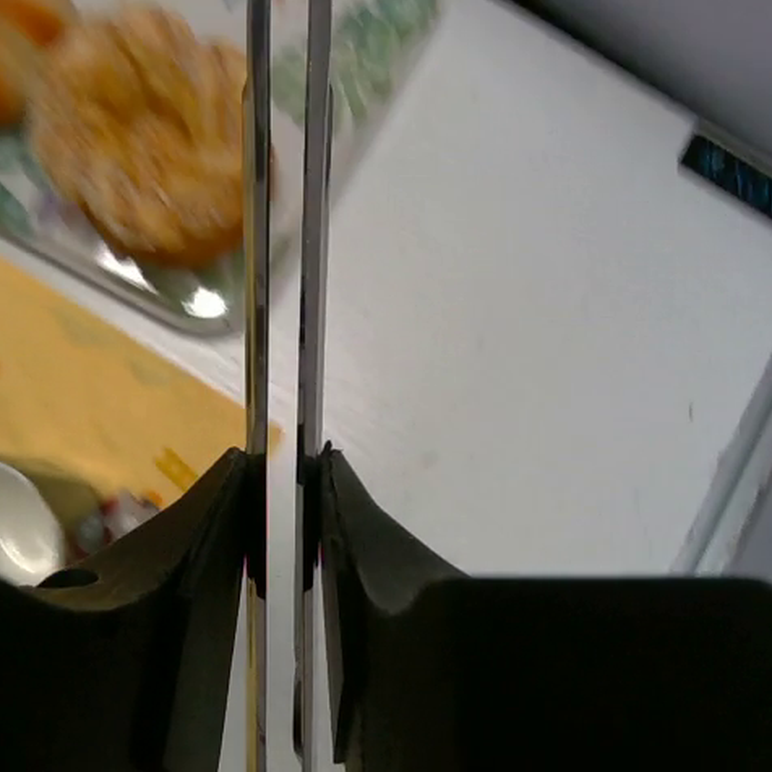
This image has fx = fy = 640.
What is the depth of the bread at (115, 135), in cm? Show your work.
Physical size ≈ 10.1 cm
Edges: (31, 134), (240, 138)
Size in the image = sqrt((240 - 31)^2 + (138 - 134)^2) = 209 px
Distance from the camera = focal length * physical size / size in the image = 640 * 10.1 / 209 = 30.9 cm
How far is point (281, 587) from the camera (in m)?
0.368
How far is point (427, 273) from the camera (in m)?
0.397
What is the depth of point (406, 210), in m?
0.400
